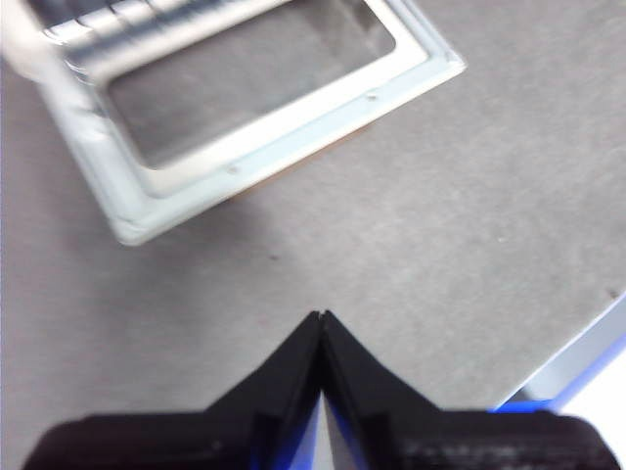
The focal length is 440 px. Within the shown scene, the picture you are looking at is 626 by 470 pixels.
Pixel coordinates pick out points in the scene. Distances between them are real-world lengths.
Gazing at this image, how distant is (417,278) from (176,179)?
19.4 centimetres

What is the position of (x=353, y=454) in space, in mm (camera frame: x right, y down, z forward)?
(6, 39, 80)

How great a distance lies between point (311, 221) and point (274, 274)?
52mm

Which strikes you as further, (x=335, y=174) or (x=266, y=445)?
(x=335, y=174)

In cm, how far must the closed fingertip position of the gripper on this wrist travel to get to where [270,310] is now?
20.0

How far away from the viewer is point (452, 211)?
0.369 m

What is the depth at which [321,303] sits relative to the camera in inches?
13.13

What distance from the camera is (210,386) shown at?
0.307m

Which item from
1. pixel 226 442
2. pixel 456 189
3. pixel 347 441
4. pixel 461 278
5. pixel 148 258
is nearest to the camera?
pixel 226 442

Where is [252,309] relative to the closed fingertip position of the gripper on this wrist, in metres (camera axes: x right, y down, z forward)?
(-0.050, 0.028, 0.194)

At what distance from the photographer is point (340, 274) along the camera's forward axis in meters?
0.342

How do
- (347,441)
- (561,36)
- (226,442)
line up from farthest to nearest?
(561,36)
(347,441)
(226,442)

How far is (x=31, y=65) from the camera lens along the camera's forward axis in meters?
0.327

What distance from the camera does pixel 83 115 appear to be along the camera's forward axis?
1.025ft

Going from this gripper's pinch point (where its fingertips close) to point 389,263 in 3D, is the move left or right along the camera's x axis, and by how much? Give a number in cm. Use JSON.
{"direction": "right", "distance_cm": 5.5}

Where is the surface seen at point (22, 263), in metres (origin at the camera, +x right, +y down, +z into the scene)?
(-0.214, 0.020, 0.319)

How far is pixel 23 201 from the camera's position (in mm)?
333

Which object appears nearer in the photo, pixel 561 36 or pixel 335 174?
pixel 335 174

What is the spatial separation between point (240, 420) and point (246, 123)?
340 millimetres

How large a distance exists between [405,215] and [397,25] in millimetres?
159

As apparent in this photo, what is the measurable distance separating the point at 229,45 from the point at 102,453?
0.396 metres

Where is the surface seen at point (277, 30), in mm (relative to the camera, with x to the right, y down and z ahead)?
(-39, -185, 404)

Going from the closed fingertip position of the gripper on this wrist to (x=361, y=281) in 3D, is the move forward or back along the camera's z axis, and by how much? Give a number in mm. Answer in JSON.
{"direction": "forward", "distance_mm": 209}

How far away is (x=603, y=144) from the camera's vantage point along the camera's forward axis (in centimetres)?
40.6

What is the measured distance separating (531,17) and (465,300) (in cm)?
29.9

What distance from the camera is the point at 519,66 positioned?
1.387 ft

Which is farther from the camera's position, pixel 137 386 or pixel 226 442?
pixel 137 386
